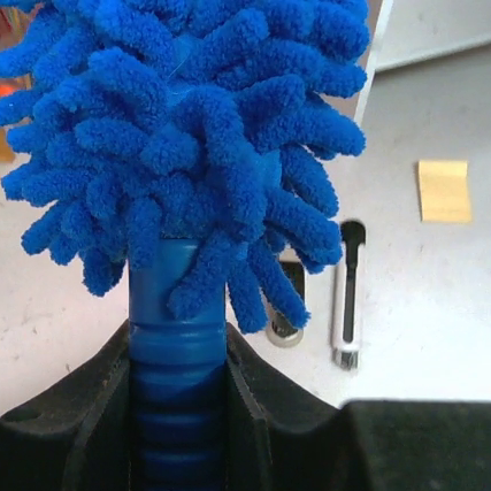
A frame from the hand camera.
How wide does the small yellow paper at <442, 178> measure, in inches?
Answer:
2.0 in
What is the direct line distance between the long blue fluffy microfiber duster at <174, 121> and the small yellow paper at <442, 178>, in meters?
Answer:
0.510 m
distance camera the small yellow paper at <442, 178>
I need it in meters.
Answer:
0.506 m
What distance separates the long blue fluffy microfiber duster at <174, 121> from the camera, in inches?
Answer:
3.8 in
